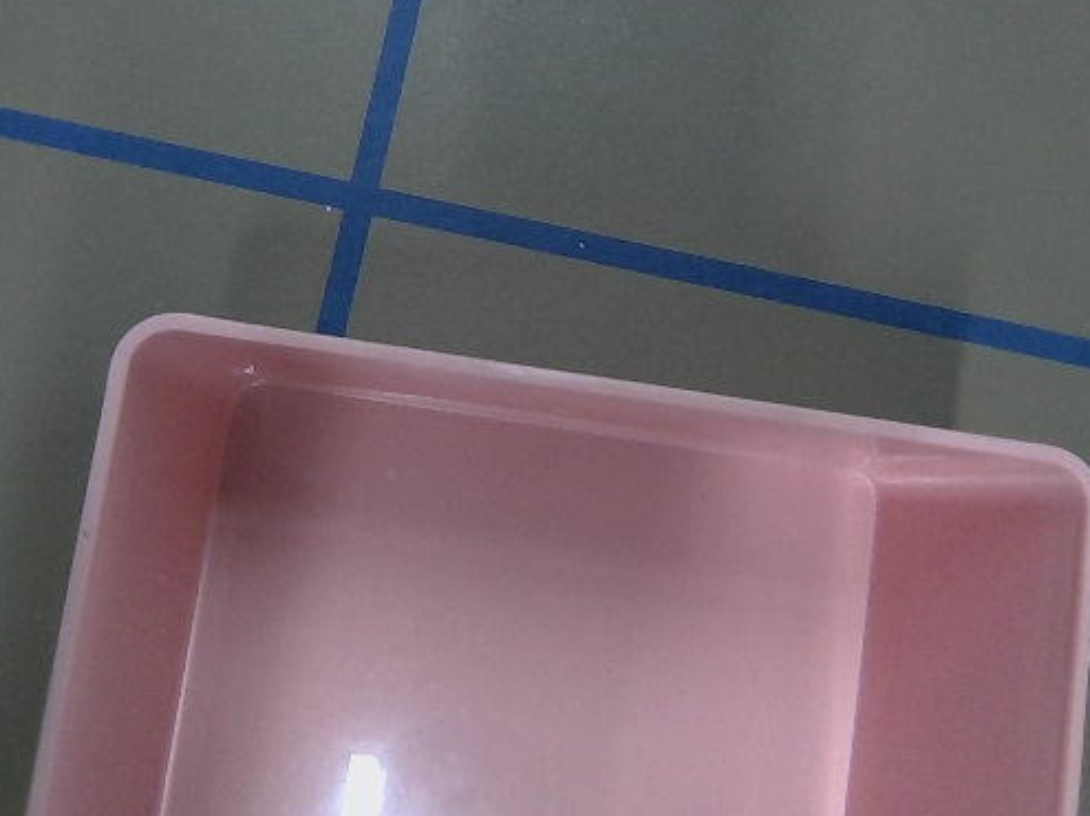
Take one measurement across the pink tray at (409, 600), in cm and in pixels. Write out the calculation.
Actual size ~ 24.8 cm
Opposite edges: (72, 581), (1085, 676)
Size in pixels = sqrt((1085 - 72)**2 + (676 - 581)**2) = 1017 px
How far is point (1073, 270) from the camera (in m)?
0.36
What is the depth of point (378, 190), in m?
0.36
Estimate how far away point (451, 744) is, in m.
0.33
